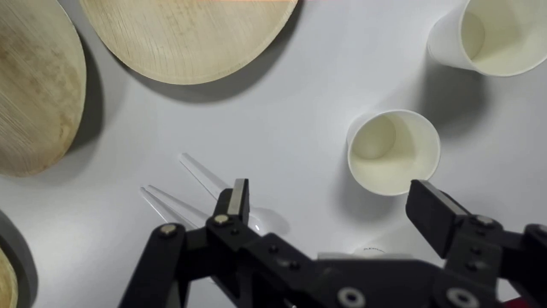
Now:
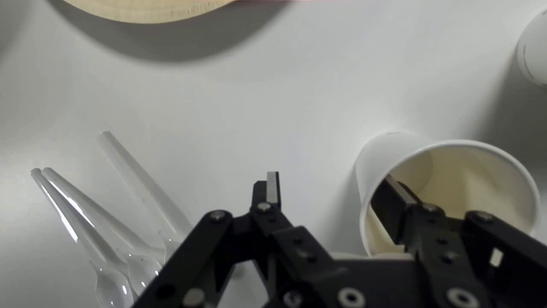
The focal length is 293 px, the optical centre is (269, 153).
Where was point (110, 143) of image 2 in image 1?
[187, 160]
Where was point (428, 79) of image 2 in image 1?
[378, 76]
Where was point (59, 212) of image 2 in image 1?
[158, 213]
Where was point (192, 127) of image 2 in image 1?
[238, 138]
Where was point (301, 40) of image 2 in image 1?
[295, 70]
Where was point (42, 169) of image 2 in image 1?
[146, 187]
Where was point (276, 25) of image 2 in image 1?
[279, 65]
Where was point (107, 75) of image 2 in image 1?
[179, 117]
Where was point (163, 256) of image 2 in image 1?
hidden
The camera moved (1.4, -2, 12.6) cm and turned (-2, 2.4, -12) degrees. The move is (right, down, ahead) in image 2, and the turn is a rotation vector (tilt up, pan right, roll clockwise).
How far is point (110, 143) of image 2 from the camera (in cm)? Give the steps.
In image 1: (187, 160)
Lens distortion: small
Corrected for the turn = (187, 160) rotated by (2, -2.4, 12) degrees = (175, 131)
Parallax in x = 175 - 110 = 65 px
Pixels from centre = 175 - 269 = -94 px
Depth = (focal length * move right - pixels from centre * move ahead) / parallax = (293 * 1.4 - (-94) * 12.6) / 65 = (410.2 - (-1184.4)) / 65 = 1594.6 / 65 = 24.5 cm
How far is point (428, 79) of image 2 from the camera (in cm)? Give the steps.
In image 1: (378, 76)
Lens distortion: small
Corrected for the turn = (378, 76) rotated by (2, -2.4, 12) degrees = (380, 89)
Parallax in x = 380 - 428 = -48 px
Pixels from centre = 380 - 269 = 111 px
Depth = (focal length * move right - pixels from centre * move ahead) / parallax = (293 * 1.4 - 111 * 12.6) / (-48) = (410.2 - 1398.6) / (-48) = -988.4 / (-48) = 20.6 cm
